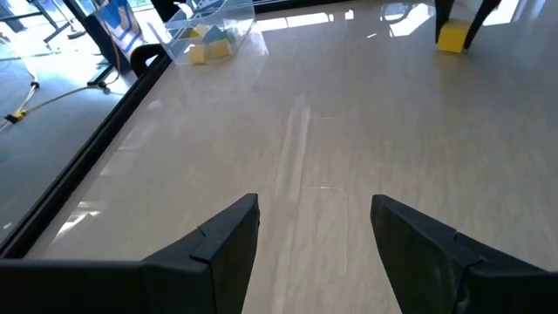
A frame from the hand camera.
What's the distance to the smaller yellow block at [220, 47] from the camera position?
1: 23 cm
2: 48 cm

2

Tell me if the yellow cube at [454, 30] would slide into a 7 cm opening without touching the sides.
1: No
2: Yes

2

